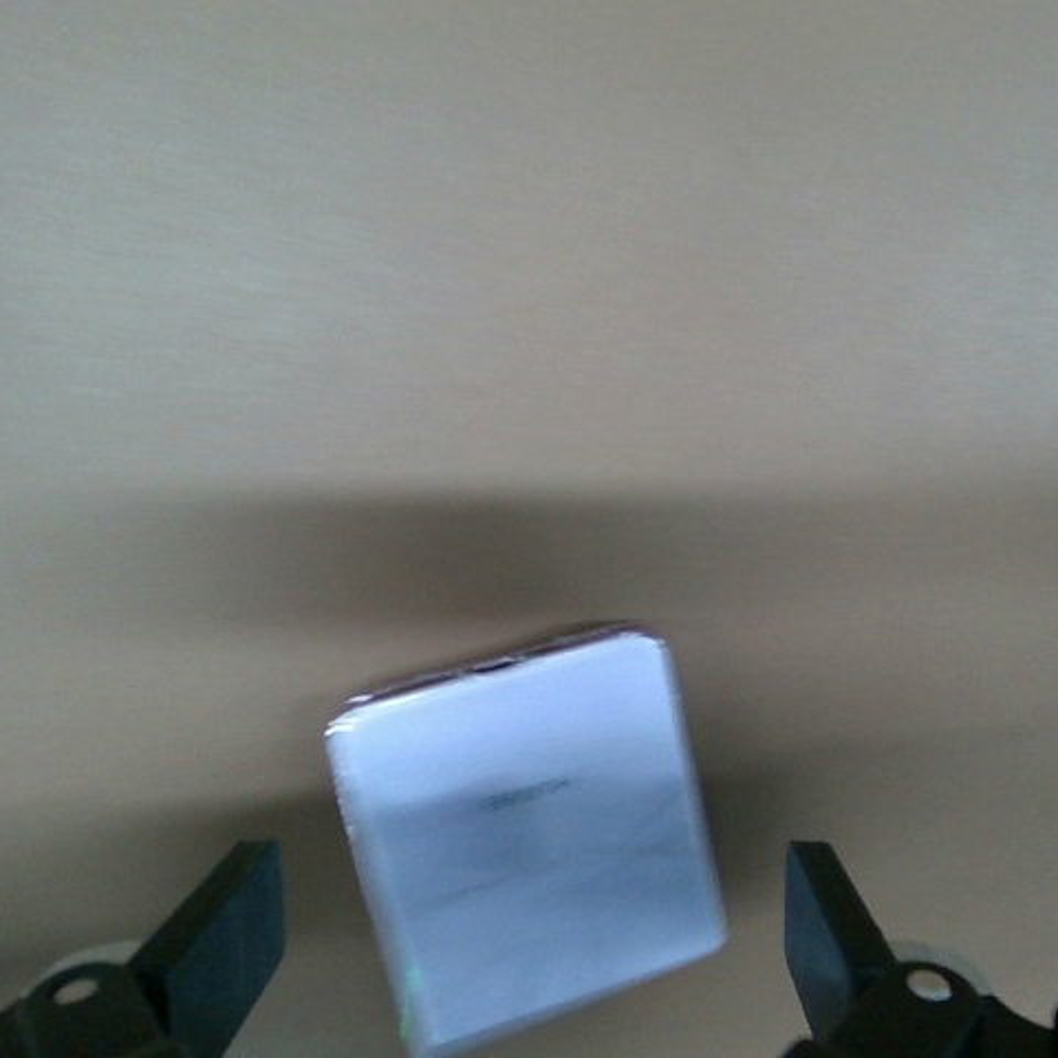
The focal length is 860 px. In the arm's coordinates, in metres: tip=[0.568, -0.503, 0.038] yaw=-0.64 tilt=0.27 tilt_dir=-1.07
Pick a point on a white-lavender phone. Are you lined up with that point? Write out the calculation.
White-lavender phone: pixel (532, 834)
Where the gripper would land: (535, 861)
Offset right in the image ≈ -0.001 m
Offset up in the image ≈ 0.006 m
Image right, in the arm's axes = (cos(yaw), sin(yaw)) = (cos(-0.64), sin(-0.64)) = (0.802, -0.597)
Image up, in the arm's axes = (-sin(yaw), cos(yaw)) = (0.597, 0.802)
Move = offset right * image right + offset up * image up = -0.001 * (0.802, -0.597) + 0.006 * (0.597, 0.802) = (0.003, 0.005) m
Goal = tip + move = (0.568, -0.503) + (0.003, 0.005) = (0.571, -0.498) m
Length of the move = sqrt(0.003^2 + 0.005^2) = 0.006 m
Lined up (within 0.02 m)? 0.006 < 0.02, so yes
